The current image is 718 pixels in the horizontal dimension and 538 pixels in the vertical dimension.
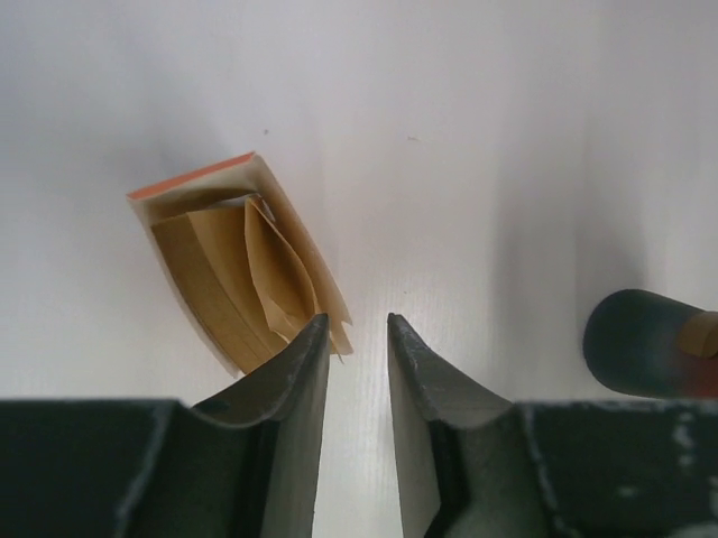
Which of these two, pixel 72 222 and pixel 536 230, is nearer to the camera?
pixel 72 222

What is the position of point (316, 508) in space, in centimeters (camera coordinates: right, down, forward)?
(-3.4, 17.4, 32.1)

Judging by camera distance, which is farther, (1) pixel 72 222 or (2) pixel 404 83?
(2) pixel 404 83

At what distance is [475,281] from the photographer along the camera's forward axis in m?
0.342

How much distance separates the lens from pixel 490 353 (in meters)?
0.349

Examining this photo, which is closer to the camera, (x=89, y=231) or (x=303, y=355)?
(x=303, y=355)

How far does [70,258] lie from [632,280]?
17.03 inches

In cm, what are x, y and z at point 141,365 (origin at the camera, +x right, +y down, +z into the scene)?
(-14.5, 6.1, 28.5)

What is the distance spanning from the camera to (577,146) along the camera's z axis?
36.0 centimetres

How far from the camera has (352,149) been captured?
0.313m

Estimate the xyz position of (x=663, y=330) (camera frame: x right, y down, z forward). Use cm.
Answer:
(21.9, 4.2, 31.6)

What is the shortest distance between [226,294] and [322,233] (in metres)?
0.132

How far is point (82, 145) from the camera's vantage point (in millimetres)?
269

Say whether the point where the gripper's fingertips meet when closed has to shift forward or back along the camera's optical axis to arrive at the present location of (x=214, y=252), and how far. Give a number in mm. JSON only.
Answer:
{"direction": "forward", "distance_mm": 37}

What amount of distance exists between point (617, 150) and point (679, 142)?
0.068 meters

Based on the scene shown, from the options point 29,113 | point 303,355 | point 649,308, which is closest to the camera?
point 303,355

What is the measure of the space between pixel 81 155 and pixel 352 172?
0.569ft

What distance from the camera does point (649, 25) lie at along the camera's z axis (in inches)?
14.66

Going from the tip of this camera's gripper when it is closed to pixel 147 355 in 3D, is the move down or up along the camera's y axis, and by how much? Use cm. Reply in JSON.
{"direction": "down", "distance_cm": 3.7}

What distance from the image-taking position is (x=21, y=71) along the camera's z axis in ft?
0.851

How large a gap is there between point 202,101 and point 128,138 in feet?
0.171

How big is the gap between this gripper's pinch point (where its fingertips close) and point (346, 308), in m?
0.169

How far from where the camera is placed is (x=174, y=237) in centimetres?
18.3

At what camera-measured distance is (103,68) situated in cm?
27.0

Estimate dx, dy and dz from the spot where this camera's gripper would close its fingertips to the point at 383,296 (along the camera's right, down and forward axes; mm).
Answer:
(17, 0, 175)

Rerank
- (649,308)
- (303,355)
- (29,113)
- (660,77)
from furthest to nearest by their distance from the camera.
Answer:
1. (660,77)
2. (649,308)
3. (29,113)
4. (303,355)

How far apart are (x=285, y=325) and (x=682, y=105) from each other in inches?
16.02
